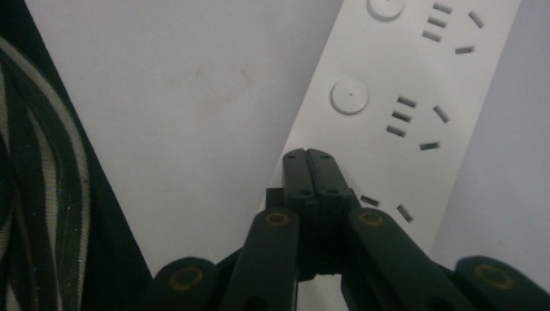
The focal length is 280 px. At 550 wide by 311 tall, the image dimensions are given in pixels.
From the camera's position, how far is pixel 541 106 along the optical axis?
5.69 inches

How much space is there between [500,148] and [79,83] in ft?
0.720

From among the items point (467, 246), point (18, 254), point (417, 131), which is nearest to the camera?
point (417, 131)

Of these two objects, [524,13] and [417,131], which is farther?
[524,13]

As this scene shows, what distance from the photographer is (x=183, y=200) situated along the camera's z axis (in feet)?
0.464

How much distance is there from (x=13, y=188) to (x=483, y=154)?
27.0 centimetres

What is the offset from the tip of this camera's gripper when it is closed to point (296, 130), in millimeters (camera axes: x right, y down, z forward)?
(0, -17, 0)

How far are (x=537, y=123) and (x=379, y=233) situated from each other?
0.141 metres

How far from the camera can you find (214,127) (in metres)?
0.144

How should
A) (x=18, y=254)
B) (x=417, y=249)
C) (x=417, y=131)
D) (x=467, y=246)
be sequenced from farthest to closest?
(x=18, y=254) > (x=467, y=246) > (x=417, y=131) > (x=417, y=249)

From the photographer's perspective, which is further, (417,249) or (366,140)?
(366,140)

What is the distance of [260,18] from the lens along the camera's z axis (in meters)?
0.149

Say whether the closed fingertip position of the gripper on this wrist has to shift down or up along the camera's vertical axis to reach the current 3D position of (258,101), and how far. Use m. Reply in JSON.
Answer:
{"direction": "up", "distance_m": 0.034}

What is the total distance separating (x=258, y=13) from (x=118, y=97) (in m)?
0.086

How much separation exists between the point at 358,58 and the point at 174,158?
99 millimetres

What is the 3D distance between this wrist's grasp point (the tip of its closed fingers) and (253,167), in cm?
3.6

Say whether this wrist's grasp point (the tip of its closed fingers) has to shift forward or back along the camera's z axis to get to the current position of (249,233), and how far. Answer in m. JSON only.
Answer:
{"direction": "back", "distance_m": 0.047}

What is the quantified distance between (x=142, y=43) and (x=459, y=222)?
0.187m

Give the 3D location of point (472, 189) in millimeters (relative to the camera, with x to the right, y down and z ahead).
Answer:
(100, 17, 141)

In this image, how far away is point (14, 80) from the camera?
0.205m

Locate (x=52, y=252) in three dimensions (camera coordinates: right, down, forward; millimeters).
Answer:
(-152, 66, 191)

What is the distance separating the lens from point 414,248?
2.33 inches

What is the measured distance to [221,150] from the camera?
5.64 inches

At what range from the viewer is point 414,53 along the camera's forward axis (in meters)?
0.114

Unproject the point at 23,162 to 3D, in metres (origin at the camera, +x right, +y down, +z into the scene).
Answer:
(-0.163, 0.005, 0.182)

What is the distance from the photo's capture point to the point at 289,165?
86 mm

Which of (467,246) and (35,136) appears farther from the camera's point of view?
(35,136)
